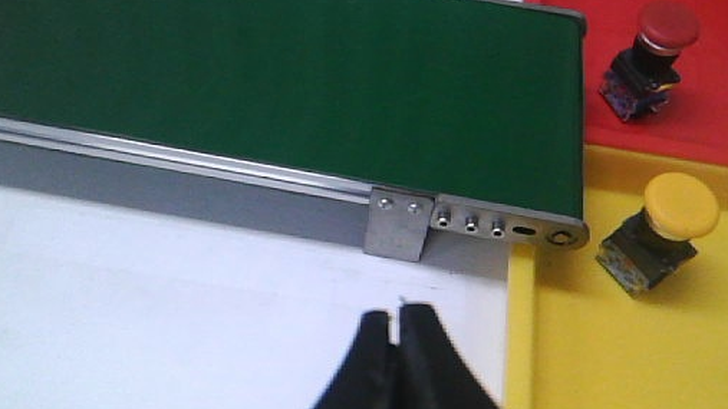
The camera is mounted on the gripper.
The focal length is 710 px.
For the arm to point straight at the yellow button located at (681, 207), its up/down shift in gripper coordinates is 0.073 m down.
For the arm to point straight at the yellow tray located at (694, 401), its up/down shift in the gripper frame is 0.178 m down.
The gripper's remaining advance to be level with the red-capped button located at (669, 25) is 0.340 m.
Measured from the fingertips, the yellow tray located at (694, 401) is 0.321 m away.
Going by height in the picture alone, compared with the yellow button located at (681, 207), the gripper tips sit lower.
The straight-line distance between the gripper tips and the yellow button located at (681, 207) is 0.283 m.
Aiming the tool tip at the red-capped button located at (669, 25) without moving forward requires 0.164 m right and 0.002 m up.
